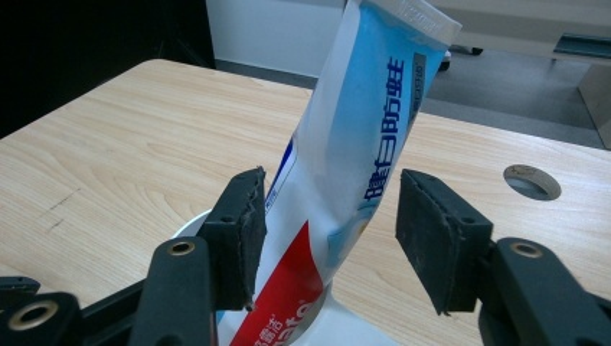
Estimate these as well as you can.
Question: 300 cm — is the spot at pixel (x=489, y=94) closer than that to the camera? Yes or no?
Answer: yes

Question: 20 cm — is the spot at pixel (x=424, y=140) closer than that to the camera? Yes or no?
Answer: no

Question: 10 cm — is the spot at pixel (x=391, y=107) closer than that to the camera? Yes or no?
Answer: yes

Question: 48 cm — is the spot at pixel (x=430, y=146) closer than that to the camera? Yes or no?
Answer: yes

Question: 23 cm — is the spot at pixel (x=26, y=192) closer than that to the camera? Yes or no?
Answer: no

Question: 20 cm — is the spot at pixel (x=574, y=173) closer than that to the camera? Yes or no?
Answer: no

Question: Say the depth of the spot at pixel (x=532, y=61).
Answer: Measured from the camera, the spot at pixel (x=532, y=61) is 180.5 cm away.

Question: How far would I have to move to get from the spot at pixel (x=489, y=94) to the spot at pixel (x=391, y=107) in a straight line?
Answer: The estimated distance from the spot at pixel (x=391, y=107) to the spot at pixel (x=489, y=94) is 173.7 cm.

